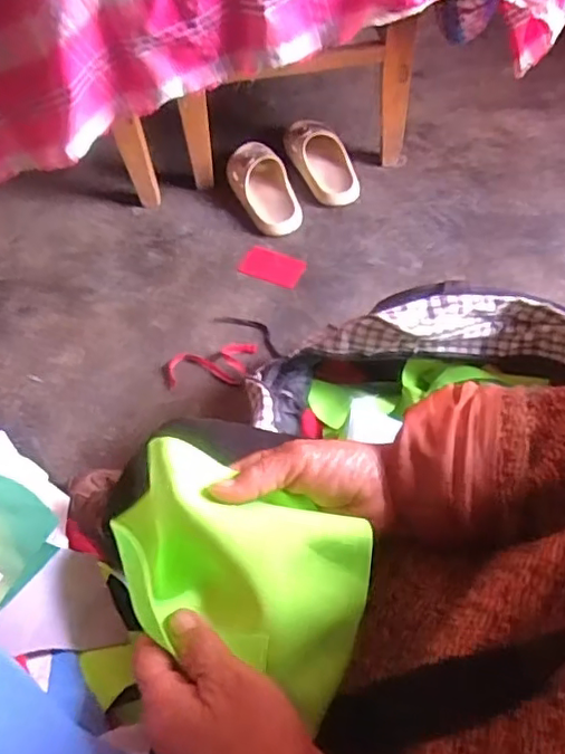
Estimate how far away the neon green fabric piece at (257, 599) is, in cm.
36.6
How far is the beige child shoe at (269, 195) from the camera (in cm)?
117.3
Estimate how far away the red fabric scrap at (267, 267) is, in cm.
110.8
